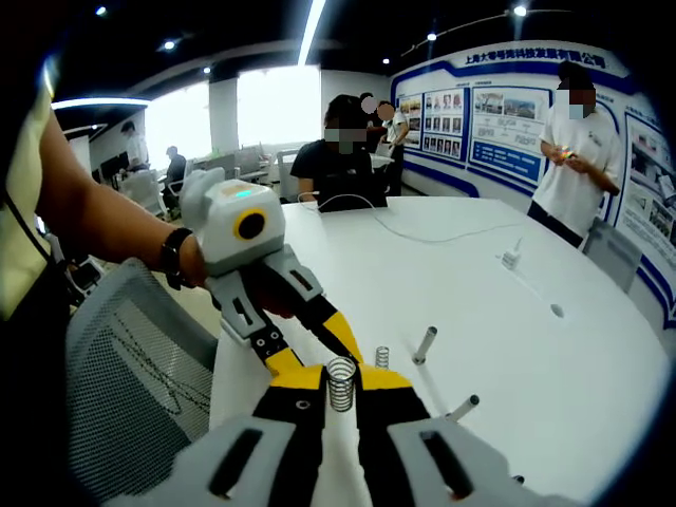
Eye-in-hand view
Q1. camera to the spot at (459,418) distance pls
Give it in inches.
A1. 6.1

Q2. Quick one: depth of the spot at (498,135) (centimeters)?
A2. 176.4

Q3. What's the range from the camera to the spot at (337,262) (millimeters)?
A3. 437

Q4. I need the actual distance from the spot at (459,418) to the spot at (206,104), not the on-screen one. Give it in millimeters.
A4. 5250

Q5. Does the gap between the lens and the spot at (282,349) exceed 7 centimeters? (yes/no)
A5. Yes.

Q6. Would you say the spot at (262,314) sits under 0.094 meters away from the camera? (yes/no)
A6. No.

